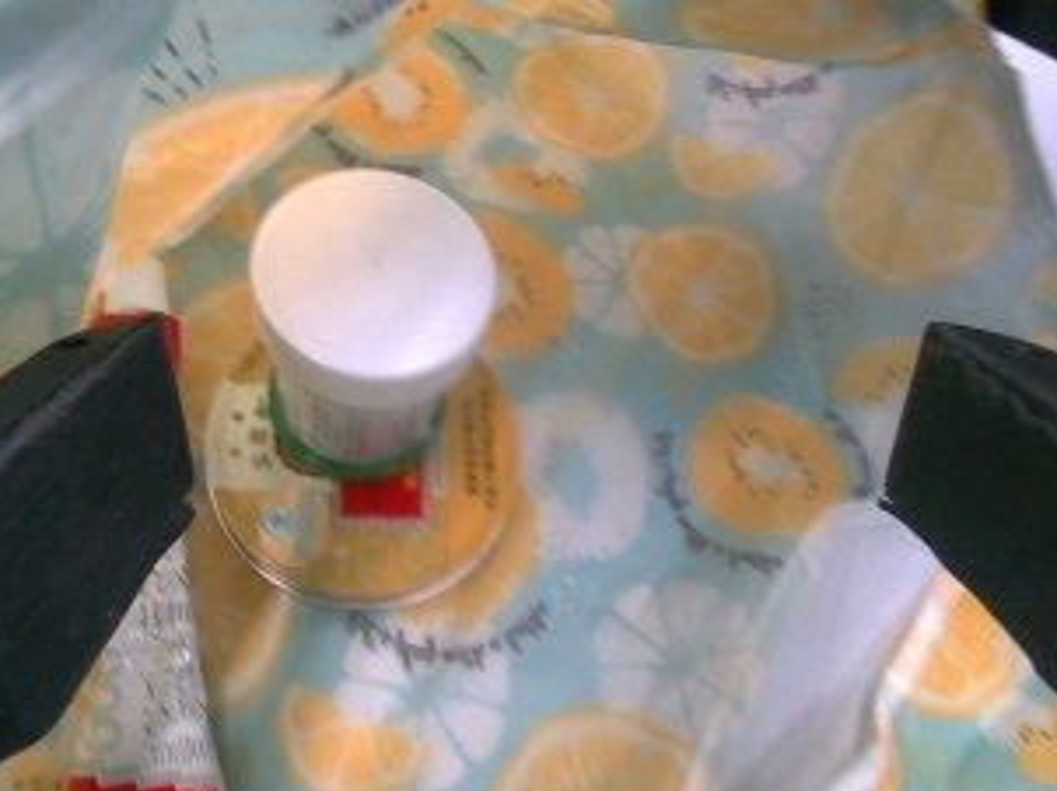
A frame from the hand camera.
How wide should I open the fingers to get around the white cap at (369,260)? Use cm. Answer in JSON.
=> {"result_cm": 3.9}
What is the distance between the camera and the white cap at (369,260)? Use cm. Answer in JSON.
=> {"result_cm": 12.6}
